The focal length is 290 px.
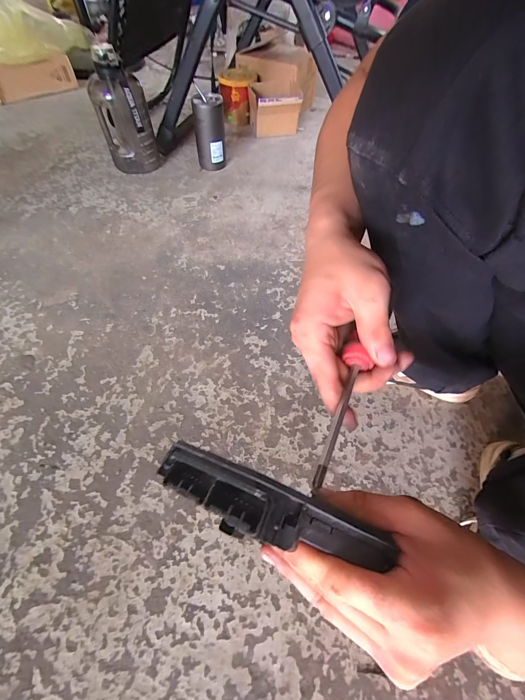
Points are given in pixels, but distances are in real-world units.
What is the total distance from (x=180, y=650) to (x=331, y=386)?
0.369 meters

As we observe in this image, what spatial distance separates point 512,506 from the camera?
0.295 m

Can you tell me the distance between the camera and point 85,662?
320 millimetres

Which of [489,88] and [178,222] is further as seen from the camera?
[178,222]

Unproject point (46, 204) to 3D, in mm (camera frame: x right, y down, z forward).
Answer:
(-578, -389, 772)

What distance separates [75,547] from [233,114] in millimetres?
1378

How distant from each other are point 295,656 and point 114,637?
20.9 centimetres

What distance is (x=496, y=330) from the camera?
323 millimetres

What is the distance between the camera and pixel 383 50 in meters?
0.185

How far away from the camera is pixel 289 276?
67.3 centimetres

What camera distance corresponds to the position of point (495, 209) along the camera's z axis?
18.0 centimetres

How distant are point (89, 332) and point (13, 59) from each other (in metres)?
1.181

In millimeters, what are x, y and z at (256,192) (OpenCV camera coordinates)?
(-19, -479, 877)

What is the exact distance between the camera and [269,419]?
1.566 ft

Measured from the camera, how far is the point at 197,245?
28.15 inches

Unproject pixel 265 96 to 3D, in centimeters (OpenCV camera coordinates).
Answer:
(1.1, -98.8, 112.4)

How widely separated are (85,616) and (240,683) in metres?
0.193

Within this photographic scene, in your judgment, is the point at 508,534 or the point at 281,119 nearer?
the point at 508,534

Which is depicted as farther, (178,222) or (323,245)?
(178,222)

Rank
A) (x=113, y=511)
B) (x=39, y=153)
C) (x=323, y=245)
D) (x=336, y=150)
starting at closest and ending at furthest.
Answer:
(x=323, y=245), (x=336, y=150), (x=113, y=511), (x=39, y=153)

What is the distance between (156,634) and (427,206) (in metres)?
0.504

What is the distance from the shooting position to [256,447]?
17.81 inches

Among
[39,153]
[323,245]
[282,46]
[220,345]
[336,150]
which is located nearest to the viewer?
[323,245]
